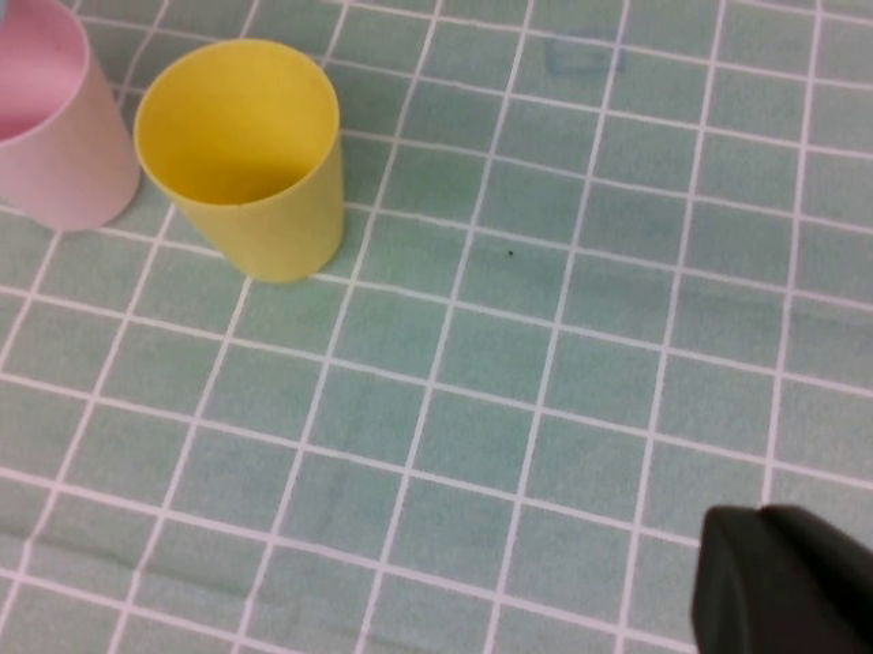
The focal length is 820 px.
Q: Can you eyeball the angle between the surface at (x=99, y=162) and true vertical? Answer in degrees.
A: 6
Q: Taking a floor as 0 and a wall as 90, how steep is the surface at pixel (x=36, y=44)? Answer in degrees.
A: 83
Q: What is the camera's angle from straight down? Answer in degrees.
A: 22
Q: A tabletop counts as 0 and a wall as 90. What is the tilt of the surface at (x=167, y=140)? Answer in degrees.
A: 79
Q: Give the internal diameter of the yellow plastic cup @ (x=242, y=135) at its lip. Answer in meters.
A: 0.072
